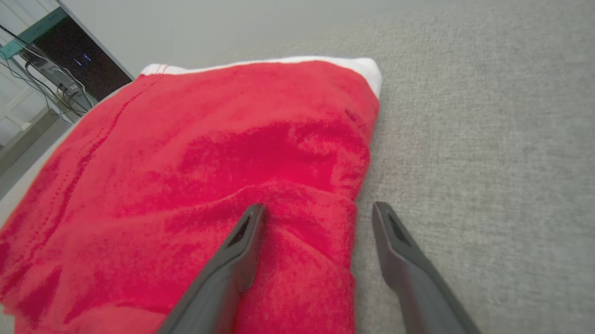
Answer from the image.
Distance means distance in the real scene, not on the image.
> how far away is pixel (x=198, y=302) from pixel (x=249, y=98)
roughly 9.0 cm
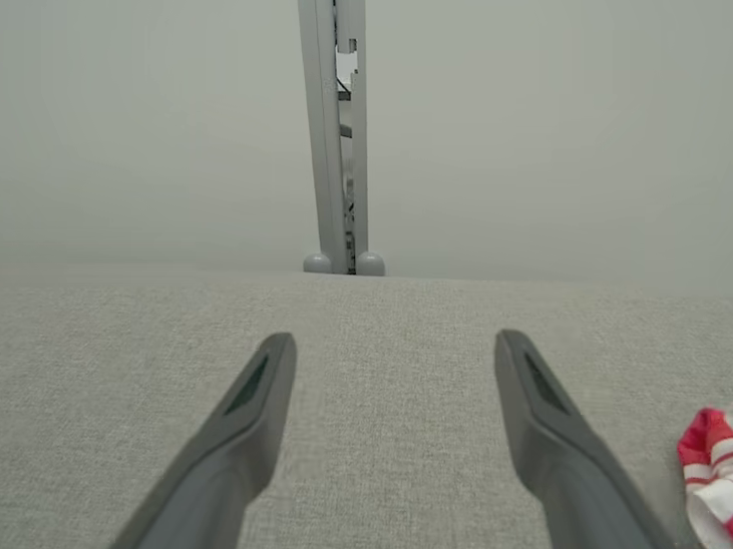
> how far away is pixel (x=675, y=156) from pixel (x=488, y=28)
roughly 25.9 cm
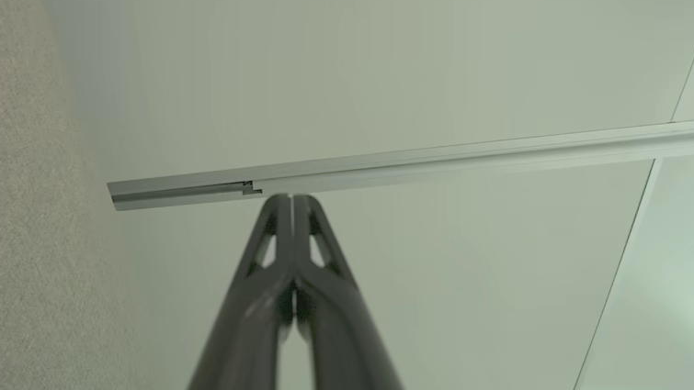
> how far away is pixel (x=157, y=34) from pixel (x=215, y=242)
roughly 36.4 cm
